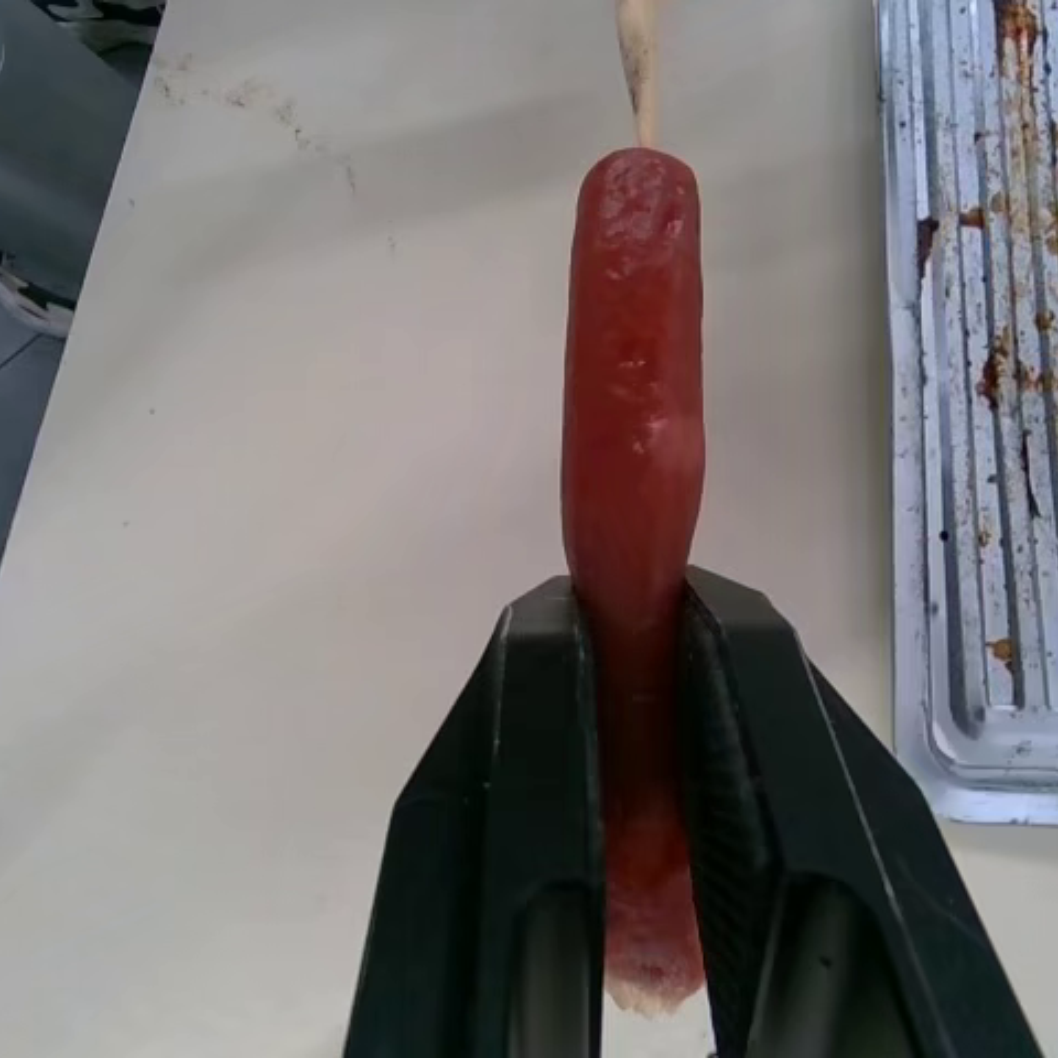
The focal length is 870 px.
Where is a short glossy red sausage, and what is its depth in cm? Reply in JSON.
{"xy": [633, 417], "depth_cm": 8.3}
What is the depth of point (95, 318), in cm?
18.7
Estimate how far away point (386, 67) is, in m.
0.21
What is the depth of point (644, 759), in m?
0.08
